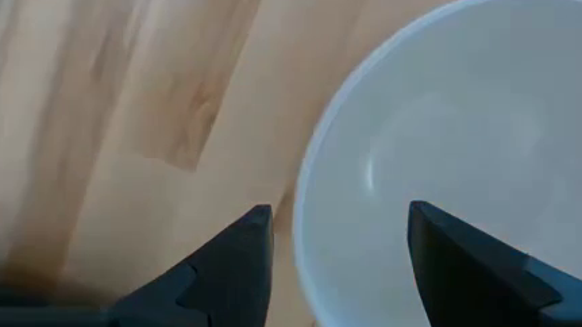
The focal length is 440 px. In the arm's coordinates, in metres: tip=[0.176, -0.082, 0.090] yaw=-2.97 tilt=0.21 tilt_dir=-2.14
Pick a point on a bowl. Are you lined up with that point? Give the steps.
Bowl: at (511, 184)
Going straight down, the gripper lands at: (290, 145)
Error right in the picture: about 0.116 m
Error up in the picture: about -0.025 m
Picture right, in the arm's axes = (cos(yaw), sin(yaw)) = (cos(-2.97), sin(-2.97)) = (-0.985, -0.171)
Picture up, in the arm's axes = (-sin(yaw), cos(yaw)) = (0.171, -0.985)
Move = error right * picture right + error up * picture up = 0.116 * (-0.985, -0.171) + (-0.025) * (0.171, -0.985) = (-0.119, 0.005) m
Goal = tip + move = (0.176, -0.082) + (-0.119, 0.005) = (0.057, -0.077) m
Length of the move = sqrt((-0.119)^2 + 0.005^2) = 0.119 m
Lined up (within 0.02 m)? 0.119 >= 0.02, so no
